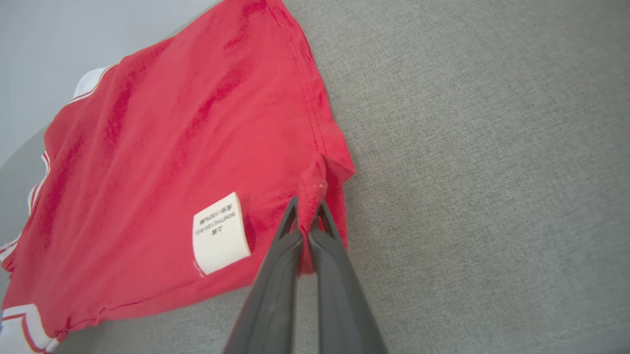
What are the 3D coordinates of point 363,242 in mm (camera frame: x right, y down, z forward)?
(31, 30, 155)

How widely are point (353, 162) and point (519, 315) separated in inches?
5.11

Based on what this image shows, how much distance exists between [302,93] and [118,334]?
25.6cm

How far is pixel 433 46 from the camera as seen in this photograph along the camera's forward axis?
17.3cm

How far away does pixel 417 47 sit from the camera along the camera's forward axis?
0.580 feet

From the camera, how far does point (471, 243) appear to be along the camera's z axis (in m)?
0.137

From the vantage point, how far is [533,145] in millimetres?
138

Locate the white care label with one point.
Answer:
(219, 234)

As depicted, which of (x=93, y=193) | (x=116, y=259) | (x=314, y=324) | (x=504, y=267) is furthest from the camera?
(x=93, y=193)

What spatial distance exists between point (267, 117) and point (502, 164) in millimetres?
163

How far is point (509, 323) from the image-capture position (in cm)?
12.6

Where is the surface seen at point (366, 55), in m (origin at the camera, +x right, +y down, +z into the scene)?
(0.040, -0.110, 0.188)

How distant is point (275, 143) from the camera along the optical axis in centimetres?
18.0

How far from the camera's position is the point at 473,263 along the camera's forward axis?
13.5 cm

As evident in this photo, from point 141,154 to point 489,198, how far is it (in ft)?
0.946

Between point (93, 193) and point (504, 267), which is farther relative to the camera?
point (93, 193)

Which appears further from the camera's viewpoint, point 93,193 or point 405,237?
point 93,193

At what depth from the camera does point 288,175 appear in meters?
0.165
